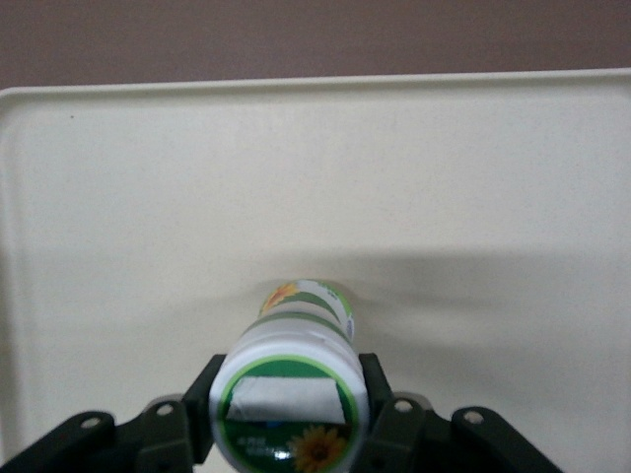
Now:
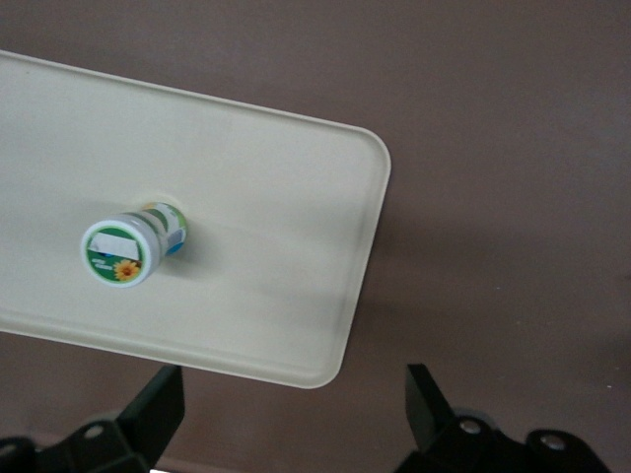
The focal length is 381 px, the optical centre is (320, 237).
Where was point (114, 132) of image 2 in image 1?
[210, 176]
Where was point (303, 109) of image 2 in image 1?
[511, 69]
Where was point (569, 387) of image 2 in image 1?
out of view
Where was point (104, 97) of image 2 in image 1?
[187, 125]
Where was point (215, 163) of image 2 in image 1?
[379, 189]
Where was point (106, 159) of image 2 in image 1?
[202, 222]
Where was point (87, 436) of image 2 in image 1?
on the gripper
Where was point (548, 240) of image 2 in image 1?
out of view
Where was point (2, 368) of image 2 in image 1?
out of view
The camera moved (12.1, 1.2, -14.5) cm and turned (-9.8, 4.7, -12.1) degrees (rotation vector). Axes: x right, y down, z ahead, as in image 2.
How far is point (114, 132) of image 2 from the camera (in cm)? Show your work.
Match in image 1: (210, 176)
Lens distortion: small
With the camera's turn undone = (210, 176) rotated by (9.8, -4.7, 12.1) degrees = (193, 77)
Shift in x = 193 - 114 = 79 px
Pixels from centre = 193 - 320 = -127 px
Depth = (focal length * move right - pixels from centre * move ahead) / shift = (381 * 12.1 - (-127) * (-14.5)) / 79 = (4610.1 - 1841.5) / 79 = 2768.6 / 79 = 35.0 cm
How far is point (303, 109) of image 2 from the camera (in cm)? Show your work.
Match in image 1: (511, 69)
Lens distortion: small
With the camera's turn undone = (511, 69) rotated by (9.8, -4.7, 12.1) degrees = (526, 38)
Shift in x = 526 - 303 = 223 px
Pixels from centre = 526 - 320 = 206 px
Depth = (focal length * move right - pixels from centre * move ahead) / shift = (381 * 12.1 - 206 * (-14.5)) / 223 = (4610.1 - (-2987)) / 223 = 7597.1 / 223 = 34.1 cm
